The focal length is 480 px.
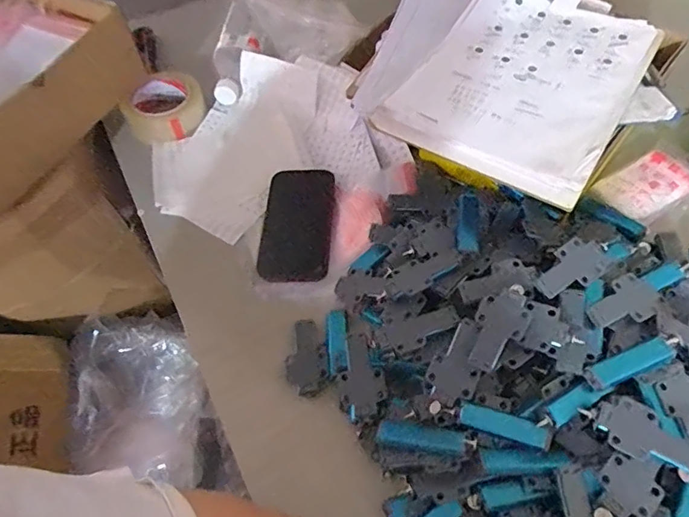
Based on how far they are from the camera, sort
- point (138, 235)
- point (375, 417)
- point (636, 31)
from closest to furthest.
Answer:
point (375, 417) < point (636, 31) < point (138, 235)

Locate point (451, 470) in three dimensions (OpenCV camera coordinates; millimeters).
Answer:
(90, 178, 405)

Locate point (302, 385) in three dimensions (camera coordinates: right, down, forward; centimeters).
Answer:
(-4.2, 12.8, 48.9)

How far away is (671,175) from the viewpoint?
0.590 metres

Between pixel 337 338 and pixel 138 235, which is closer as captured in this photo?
pixel 337 338

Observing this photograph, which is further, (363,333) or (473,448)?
(363,333)

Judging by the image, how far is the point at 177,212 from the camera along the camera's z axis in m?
0.621

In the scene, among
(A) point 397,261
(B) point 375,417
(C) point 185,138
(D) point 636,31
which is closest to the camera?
(B) point 375,417

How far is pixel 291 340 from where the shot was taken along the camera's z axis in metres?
0.512

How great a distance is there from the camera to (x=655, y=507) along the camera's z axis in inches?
14.53

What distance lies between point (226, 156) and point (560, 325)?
0.460m

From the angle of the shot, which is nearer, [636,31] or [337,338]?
[337,338]

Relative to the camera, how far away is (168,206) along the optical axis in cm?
62.0

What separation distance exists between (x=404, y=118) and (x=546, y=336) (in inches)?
10.41

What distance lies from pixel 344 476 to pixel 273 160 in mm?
395

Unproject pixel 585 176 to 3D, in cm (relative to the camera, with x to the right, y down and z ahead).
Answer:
(23.1, -7.9, 46.3)

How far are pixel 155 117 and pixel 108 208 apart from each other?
6.13 inches

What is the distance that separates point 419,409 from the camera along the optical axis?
44.0 centimetres

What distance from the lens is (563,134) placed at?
19.42 inches

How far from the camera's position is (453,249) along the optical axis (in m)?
0.487

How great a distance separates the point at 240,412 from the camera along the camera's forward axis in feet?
1.604

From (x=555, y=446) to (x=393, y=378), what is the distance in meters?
0.147

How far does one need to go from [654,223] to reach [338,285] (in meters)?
0.377
